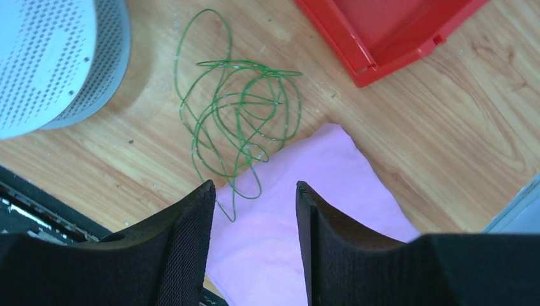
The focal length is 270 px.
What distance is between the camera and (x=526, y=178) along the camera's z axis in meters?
0.34

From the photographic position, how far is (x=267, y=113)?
0.985ft

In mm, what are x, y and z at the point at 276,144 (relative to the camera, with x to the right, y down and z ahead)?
(9, -8, 308)

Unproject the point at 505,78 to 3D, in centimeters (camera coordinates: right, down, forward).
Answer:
(27.1, -8.3, 30.9)

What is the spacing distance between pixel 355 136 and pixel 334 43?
10.7cm

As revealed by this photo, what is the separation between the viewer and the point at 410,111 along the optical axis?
0.31 m

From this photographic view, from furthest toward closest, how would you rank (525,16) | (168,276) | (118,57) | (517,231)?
(517,231) > (525,16) > (118,57) > (168,276)

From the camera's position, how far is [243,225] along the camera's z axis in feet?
0.99

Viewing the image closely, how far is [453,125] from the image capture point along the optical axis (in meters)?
0.32

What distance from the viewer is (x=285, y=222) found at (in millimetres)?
301

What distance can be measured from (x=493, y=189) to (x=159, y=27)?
0.43 metres

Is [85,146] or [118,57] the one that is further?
[85,146]

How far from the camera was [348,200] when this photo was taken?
294 millimetres

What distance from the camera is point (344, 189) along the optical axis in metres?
0.29

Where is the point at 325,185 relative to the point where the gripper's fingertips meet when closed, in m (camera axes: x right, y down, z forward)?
(0.067, 0.016, 0.138)

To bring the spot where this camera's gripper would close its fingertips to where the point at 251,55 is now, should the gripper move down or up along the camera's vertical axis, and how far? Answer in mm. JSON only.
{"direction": "up", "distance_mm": 120}

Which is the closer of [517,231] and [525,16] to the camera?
[525,16]

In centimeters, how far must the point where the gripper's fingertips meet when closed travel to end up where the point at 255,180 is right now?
13.9

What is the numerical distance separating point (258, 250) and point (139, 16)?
0.27m

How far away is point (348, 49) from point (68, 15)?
0.23m

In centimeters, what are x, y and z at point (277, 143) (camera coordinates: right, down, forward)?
(1.2, -0.9, 30.8)

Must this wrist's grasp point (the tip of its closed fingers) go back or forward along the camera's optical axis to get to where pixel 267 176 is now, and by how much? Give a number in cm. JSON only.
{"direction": "forward", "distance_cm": 13.6}

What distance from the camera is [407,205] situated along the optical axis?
337 millimetres

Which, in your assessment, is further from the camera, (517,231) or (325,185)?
(517,231)

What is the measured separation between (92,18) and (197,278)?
0.21 metres

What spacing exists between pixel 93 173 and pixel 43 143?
0.06m

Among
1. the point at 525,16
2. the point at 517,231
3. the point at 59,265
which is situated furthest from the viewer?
the point at 517,231
